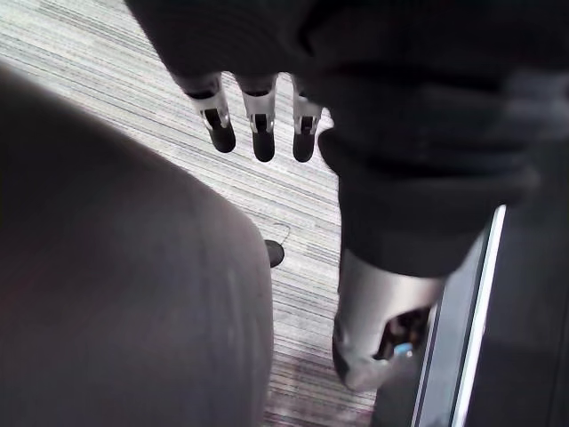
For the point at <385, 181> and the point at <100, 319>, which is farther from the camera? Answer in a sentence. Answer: When the point at <385, 181> and the point at <100, 319> are compared by camera distance, the farther is the point at <100, 319>.
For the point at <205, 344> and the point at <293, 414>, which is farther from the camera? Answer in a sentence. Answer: When the point at <205, 344> and the point at <293, 414> are compared by camera distance, the farther is the point at <293, 414>.
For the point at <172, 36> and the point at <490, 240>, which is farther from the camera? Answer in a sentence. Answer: When the point at <172, 36> and the point at <490, 240> are compared by camera distance, the farther is the point at <490, 240>.
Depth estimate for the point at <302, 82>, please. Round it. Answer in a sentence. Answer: In this image, the depth of the point at <302, 82> is roughly 3 in.
